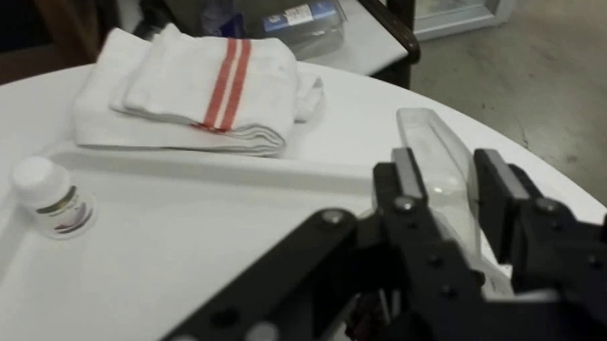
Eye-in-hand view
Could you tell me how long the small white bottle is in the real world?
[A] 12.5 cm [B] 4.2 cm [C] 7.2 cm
[C] 7.2 cm
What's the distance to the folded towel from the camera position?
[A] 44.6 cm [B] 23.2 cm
[A] 44.6 cm
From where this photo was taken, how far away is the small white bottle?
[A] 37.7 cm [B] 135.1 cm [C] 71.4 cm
[A] 37.7 cm
